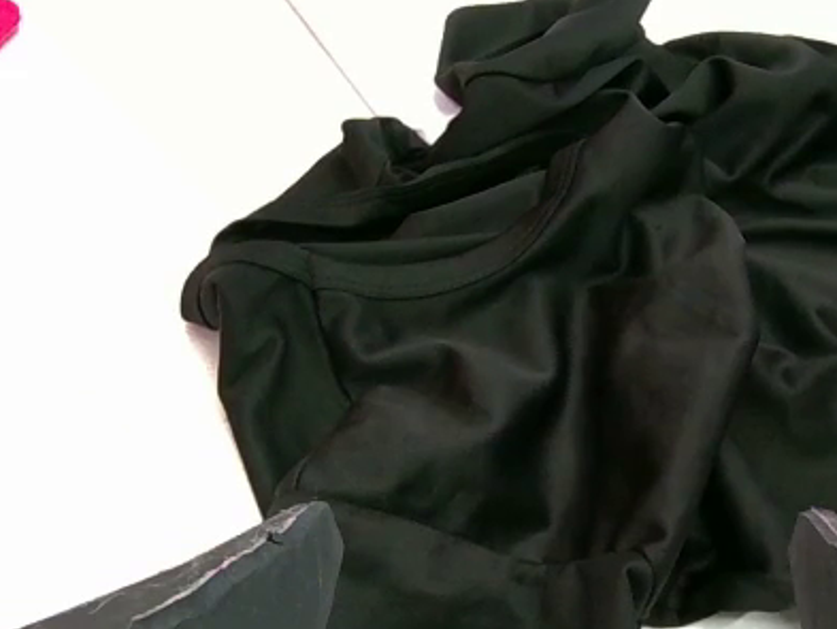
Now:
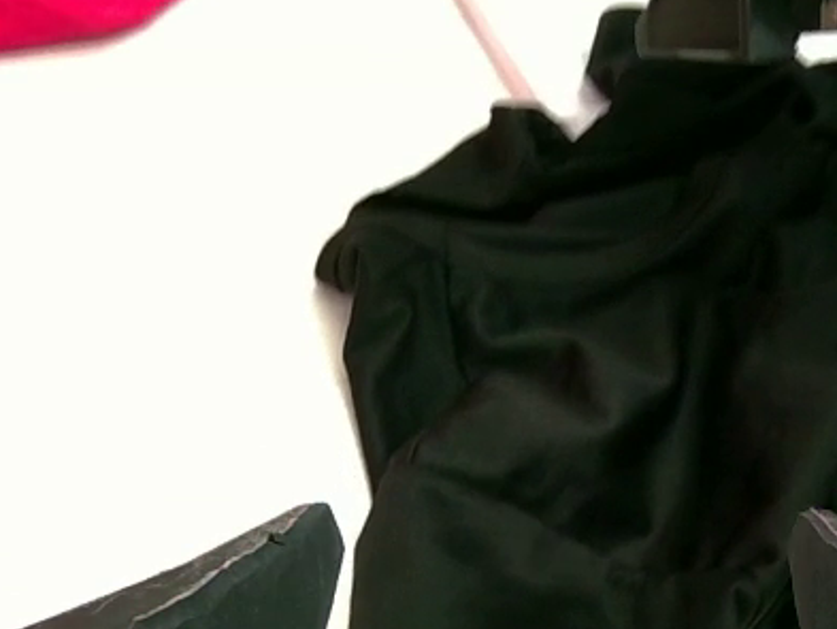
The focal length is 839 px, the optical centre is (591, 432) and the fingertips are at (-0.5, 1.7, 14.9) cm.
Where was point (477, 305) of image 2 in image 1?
[350, 325]
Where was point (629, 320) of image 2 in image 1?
[505, 320]
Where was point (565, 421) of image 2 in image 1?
[450, 427]
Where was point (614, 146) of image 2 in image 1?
[471, 149]
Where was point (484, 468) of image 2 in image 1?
[371, 485]
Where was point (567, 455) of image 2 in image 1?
[455, 461]
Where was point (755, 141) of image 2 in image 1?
[608, 129]
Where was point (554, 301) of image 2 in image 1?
[428, 310]
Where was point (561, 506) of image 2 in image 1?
[453, 513]
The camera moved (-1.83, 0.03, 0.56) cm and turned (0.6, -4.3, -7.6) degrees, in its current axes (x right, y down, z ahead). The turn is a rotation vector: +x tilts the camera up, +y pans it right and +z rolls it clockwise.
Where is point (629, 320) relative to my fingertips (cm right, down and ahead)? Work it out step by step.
Same point in image 1: (505, 320)
Lens distortion: small
Corrected for the turn = (505, 320) rotated by (-0.6, 4.3, 7.6) degrees = (583, 323)
Shift in x = 583 - 629 = -46 px
Pixels from centre = 583 - 591 = -8 px
Depth = (focal length * move right - pixels from centre * move ahead) / shift = (839 * (-1.83) - (-8) * 0.56) / (-46) = (-1535.37 - (-4.48)) / (-46) = -1530.89 / (-46) = 33.3 cm
Right of the camera = (x - centre x) * depth / focal length = (629 - 591) * 33.3 / 839 = 1.5 cm
Down from the camera = (y - centre y) * depth / focal length = (320 - 432) * 33.3 / 839 = -4.4 cm
Offset = (right, down, depth) - fingertips = (1.5, -4.4, 33.3) - (-0.5, 1.7, 14.9) = (2.0, -6.1, 18.4) cm
Is that point where the fingertips would close? no
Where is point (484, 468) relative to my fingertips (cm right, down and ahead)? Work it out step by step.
Same point in image 1: (371, 485)
Lens distortion: small
Corrected for the turn = (371, 485) rotated by (-0.6, 4.3, 7.6) degrees = (431, 468)
Shift in x = 431 - 484 = -53 px
Pixels from centre = 431 - 591 = -160 px
Depth = (focal length * move right - pixels from centre * move ahead) / shift = (839 * (-1.83) - (-160) * 0.56) / (-53) = (-1535.37 - (-89.6)) / (-53) = -1445.77 / (-53) = 27.3 cm
Right of the camera = (x - centre x) * depth / focal length = (484 - 591) * 27.3 / 839 = -3.5 cm
Down from the camera = (y - centre y) * depth / focal length = (468 - 432) * 27.3 / 839 = 1.2 cm
Offset = (right, down, depth) - fingertips = (-3.5, 1.2, 27.3) - (-0.5, 1.7, 14.9) = (-3.0, -0.5, 12.4) cm
Is that point where the fingertips would close? no
